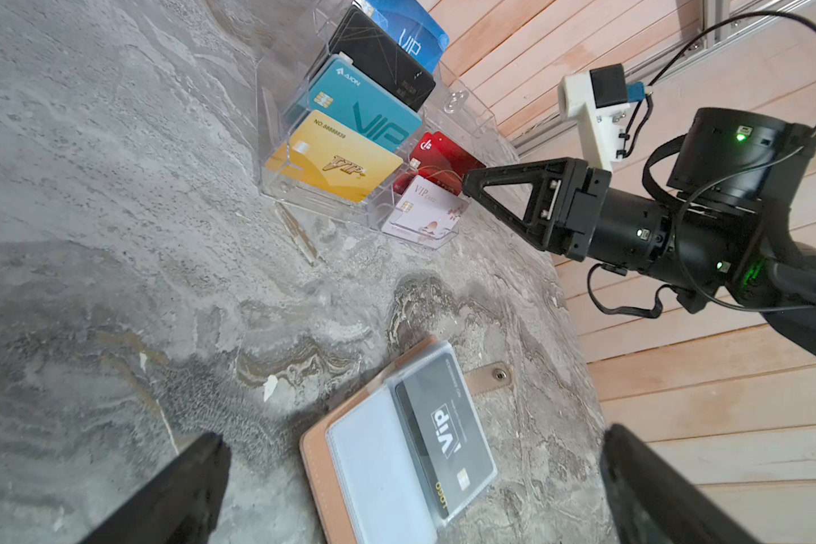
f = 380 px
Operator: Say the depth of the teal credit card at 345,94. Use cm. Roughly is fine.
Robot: Approx. 23 centimeters.
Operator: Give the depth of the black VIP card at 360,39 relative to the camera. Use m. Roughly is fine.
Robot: Approx. 0.23 meters.
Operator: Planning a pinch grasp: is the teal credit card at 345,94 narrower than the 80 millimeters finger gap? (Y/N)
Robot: Y.
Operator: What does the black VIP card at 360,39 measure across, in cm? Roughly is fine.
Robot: Approx. 3 centimeters.
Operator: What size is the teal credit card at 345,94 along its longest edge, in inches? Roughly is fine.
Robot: Approx. 3 inches.
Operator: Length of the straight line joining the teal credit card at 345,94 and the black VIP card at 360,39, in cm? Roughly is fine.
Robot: Approx. 3 centimeters.
